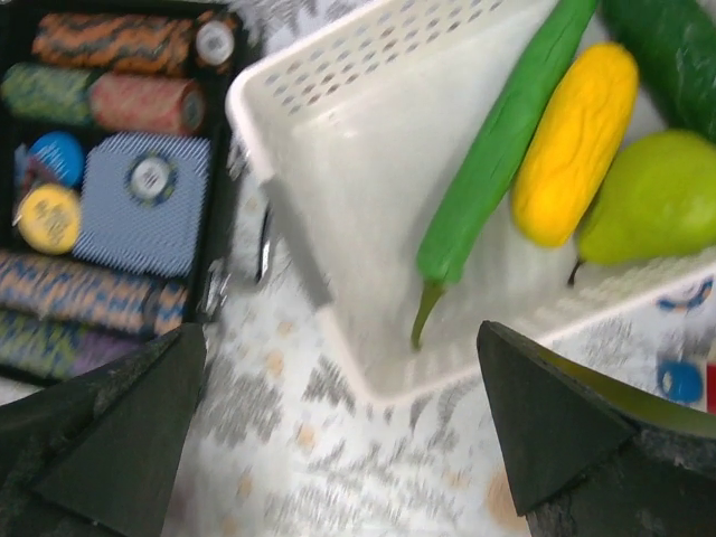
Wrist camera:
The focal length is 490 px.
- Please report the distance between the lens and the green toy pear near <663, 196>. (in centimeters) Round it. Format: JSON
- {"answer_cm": 26}
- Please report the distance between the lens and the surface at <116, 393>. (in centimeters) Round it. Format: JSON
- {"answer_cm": 9}
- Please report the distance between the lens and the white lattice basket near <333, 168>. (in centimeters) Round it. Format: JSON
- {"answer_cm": 35}
